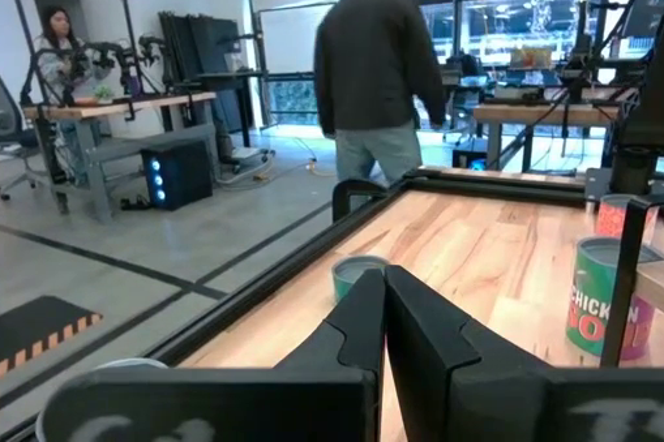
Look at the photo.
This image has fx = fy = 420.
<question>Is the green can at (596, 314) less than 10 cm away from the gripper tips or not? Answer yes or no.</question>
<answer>no</answer>
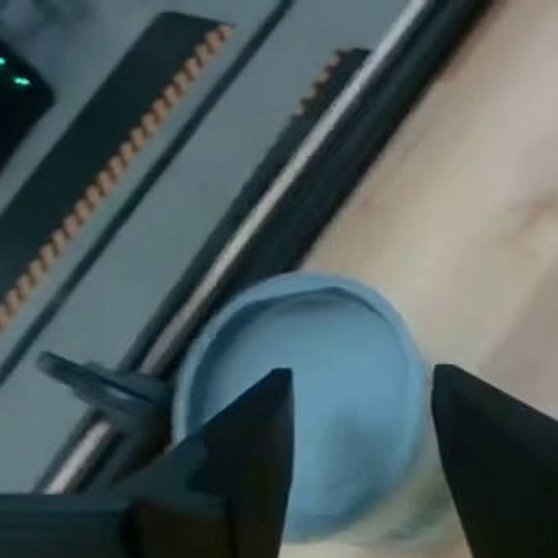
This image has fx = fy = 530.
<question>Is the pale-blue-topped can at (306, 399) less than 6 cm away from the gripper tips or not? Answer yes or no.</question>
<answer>yes</answer>
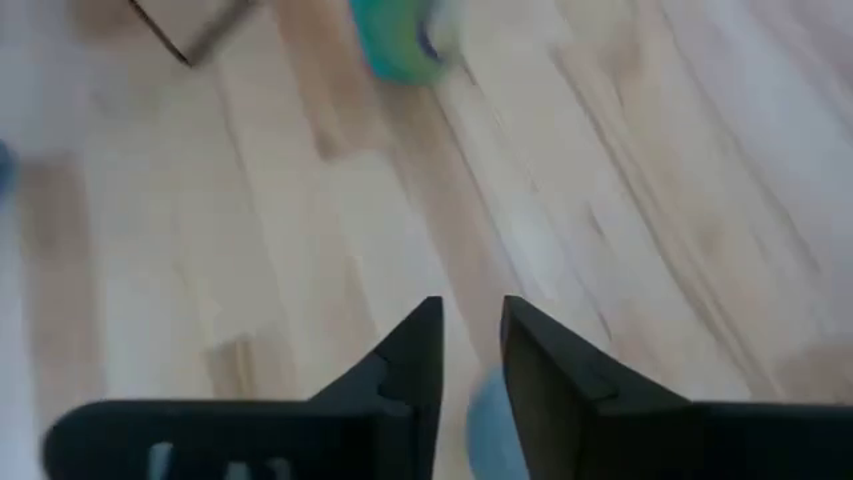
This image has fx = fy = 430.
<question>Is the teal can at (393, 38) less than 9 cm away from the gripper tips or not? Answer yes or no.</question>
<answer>no</answer>
